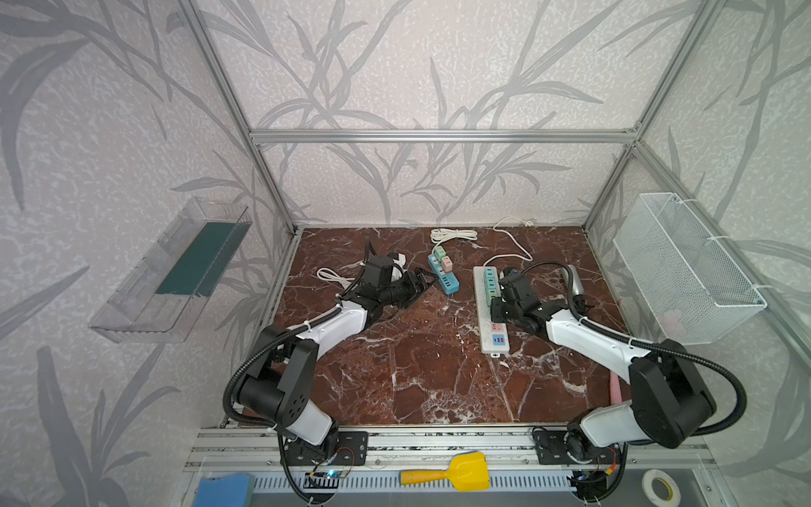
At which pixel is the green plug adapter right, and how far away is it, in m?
(440, 253), 1.064 m
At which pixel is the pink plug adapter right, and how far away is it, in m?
(447, 263), 1.036 m
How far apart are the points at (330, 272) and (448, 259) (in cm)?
40.9
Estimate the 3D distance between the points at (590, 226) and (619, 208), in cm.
16.6
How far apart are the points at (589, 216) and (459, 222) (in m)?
0.517
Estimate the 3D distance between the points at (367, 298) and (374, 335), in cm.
29.5
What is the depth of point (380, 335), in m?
0.954
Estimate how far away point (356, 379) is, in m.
0.870
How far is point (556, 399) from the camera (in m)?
0.836
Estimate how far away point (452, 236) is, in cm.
119.1
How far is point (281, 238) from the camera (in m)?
1.233
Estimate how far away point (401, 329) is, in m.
0.969
